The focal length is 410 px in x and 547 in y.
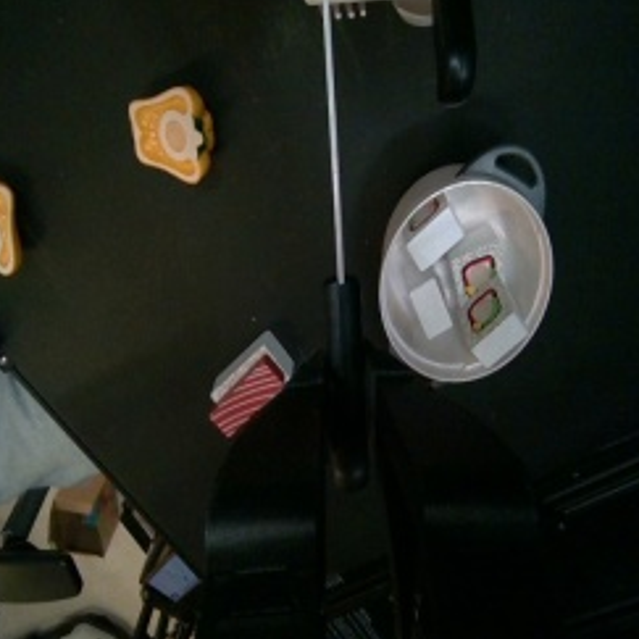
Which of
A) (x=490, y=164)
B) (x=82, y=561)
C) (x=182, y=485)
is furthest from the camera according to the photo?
(x=82, y=561)

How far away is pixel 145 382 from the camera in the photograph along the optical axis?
40.5cm

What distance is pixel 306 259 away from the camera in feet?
1.119

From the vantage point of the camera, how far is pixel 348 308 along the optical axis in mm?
121

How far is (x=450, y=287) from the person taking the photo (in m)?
0.319

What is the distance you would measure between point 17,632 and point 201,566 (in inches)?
72.83

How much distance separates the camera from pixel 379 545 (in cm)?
47.1

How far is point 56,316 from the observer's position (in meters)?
0.384

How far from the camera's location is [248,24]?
0.913 ft

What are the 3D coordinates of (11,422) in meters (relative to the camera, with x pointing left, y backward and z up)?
(0.441, -0.593, -0.110)

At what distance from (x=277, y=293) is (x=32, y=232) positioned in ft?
0.695

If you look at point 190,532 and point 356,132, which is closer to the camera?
point 356,132

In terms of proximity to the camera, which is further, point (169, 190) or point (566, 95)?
point (169, 190)

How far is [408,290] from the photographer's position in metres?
0.313

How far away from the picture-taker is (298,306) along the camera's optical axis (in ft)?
1.178

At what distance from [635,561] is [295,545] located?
20.84 inches

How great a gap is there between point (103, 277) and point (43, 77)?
0.122 m

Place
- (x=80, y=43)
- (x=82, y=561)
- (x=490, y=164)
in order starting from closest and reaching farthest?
(x=490, y=164)
(x=80, y=43)
(x=82, y=561)

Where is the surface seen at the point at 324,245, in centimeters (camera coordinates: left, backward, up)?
(-0.4, -33.5, 4.5)

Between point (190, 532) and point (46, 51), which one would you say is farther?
point (190, 532)

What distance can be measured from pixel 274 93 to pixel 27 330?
29.4cm

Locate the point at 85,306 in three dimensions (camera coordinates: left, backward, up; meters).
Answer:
(0.213, -0.377, 0.009)

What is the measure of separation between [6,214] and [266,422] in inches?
13.48
